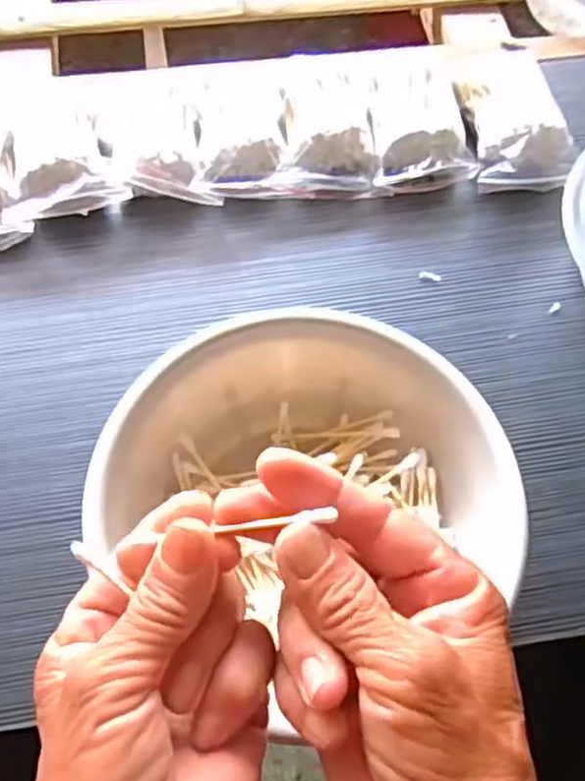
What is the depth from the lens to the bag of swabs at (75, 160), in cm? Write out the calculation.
Edges: (11, 187), (132, 187)
Physical size across the line of sight ≈ 7.5 cm
Size in pixels = 132 - 11 = 121 px
Focal length ≈ 730 px
Distance = focal length · physical size / size in pixels = 730 · 7.5 / 121 = 45.2 cm
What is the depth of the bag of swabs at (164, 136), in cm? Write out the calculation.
Edges: (164, 83), (164, 196)
Physical size across the line of sight ≈ 7.2 cm
Size in pixels = 196 - 83 = 113 px
Distance = focal length · physical size / size in pixels = 730 · 7.2 / 113 = 46.5 cm
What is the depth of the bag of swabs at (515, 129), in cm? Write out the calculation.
Edges: (500, 48), (535, 190)
Physical size across the line of sight ≈ 9.5 cm
Size in pixels = √((535 - 500)² + (190 - 48)²) = 146 px
Distance = focal length · physical size / size in pixels = 730 · 9.5 / 146 = 47.5 cm
